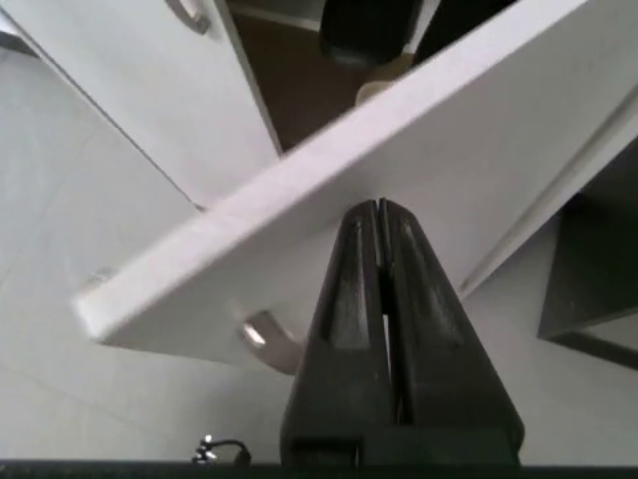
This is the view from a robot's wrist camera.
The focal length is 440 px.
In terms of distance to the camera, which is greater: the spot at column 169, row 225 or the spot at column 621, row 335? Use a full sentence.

Ranking the spot at column 169, row 225 and the spot at column 621, row 335 by depth, the farther comes out as the spot at column 169, row 225.

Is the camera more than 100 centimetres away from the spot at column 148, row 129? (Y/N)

N

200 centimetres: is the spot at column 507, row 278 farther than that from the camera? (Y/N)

N

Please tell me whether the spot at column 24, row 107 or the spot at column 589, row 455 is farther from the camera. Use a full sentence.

Comparing how far the spot at column 24, row 107 and the spot at column 589, row 455 are from the camera, the farther is the spot at column 24, row 107.

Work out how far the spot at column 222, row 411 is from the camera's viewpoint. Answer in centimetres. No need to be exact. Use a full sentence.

As far as I can tell, the spot at column 222, row 411 is 96 centimetres from the camera.

